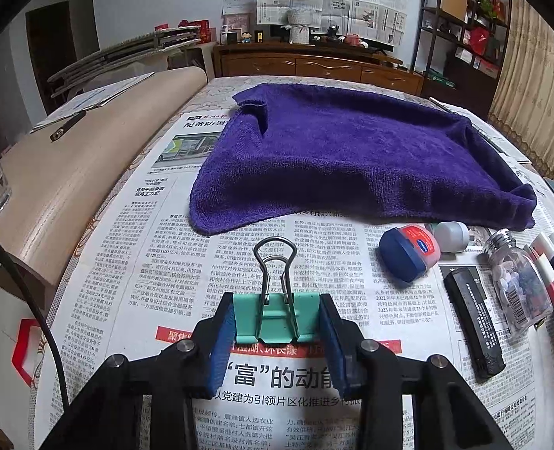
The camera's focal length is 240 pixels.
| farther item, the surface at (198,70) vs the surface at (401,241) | The surface at (198,70). |
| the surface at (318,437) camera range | 7.8 centimetres. |
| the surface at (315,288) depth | 13.3 centimetres. |
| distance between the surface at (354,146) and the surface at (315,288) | 16.9 centimetres. |
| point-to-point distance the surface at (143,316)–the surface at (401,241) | 16.1 centimetres. |
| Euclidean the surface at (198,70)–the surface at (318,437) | 57.5 centimetres. |
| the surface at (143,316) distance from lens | 11.8 centimetres. |
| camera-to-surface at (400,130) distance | 28.0 centimetres. |
